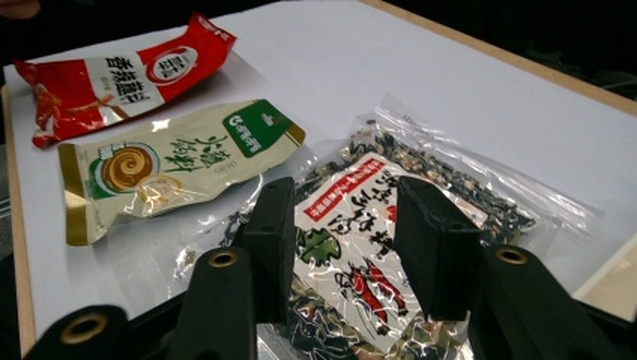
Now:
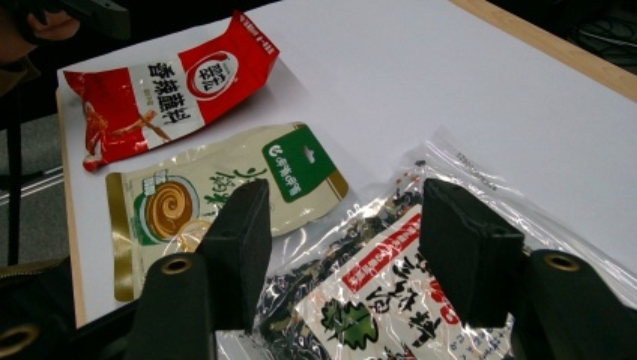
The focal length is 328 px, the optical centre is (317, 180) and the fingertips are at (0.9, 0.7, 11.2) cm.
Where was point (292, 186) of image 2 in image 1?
[252, 145]
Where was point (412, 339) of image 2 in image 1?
[373, 253]
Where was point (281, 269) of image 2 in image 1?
[244, 208]
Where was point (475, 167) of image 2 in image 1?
[419, 125]
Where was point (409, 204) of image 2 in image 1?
[363, 152]
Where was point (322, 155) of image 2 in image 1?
[280, 118]
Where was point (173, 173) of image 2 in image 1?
[132, 140]
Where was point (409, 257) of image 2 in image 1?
[366, 190]
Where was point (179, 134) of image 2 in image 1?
[138, 111]
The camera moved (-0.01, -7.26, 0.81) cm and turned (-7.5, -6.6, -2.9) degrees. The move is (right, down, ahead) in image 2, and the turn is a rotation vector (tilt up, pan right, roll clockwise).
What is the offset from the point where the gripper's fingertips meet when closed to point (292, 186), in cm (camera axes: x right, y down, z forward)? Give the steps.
Match in image 1: (252, 145)
Lens distortion: small
With the camera's turn undone = (252, 145) rotated by (7.5, 6.6, 2.9) degrees = (292, 99)
Disparity in y = 99 − 186 = -87 px
Pixels from centre = 99 − 180 = -81 px
Depth = (focal length × move down − pixels from centre × move ahead) ÷ disparity = (328 × (-7.26) − (-81) × 0.81) ÷ (-87) = (-2381.28 − (-65.61)) ÷ (-87) = -2315.67 ÷ (-87) = 26.6 cm
Right of the camera = (x − centre x) × depth ÷ focal length = (292 − 317) × 26.6 ÷ 328 = -2.0 cm
Down from the camera = (y − centre y) × depth ÷ focal length = (186 − 180) × 26.6 ÷ 328 = 0.5 cm
From the fingertips = (right, down, depth) − fingertips = (-2.0, 0.5, 26.6) − (0.9, 0.7, 11.2) = (-2.9, -0.2, 15.4) cm
Between the fingers? no
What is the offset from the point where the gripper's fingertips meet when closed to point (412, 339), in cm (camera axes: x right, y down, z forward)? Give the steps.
Match in image 1: (373, 253)
Lens distortion: small
With the camera's turn undone = (373, 253) rotated by (7.5, 6.6, 2.9) degrees = (409, 214)
Disparity in y = 214 − 339 = -125 px
Pixels from centre = 214 − 180 = 34 px
Depth = (focal length × move down − pixels from centre × move ahead) ÷ disparity = (328 × (-7.26) − 34 × 0.81) ÷ (-125) = (-2381.28 − 27.54) ÷ (-125) = -2408.82 ÷ (-125) = 19.3 cm
Right of the camera = (x − centre x) × depth ÷ focal length = (412 − 317) × 19.3 ÷ 328 = 5.6 cm
Down from the camera = (y − centre y) × depth ÷ focal length = (339 − 180) × 19.3 ÷ 328 = 9.4 cm
From the fingertips = (right, down, depth) − fingertips = (5.6, 9.4, 19.3) − (0.9, 0.7, 11.2) = (4.7, 8.7, 8.1) cm
Between the fingers? no
